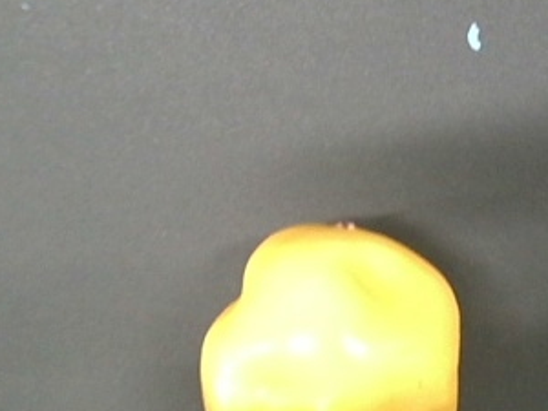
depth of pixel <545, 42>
around 0.177 meters

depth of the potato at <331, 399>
around 0.157 meters

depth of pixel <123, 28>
around 0.195 meters

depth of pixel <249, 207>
around 0.199 meters

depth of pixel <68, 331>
around 0.215 meters

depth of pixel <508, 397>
around 0.197 meters

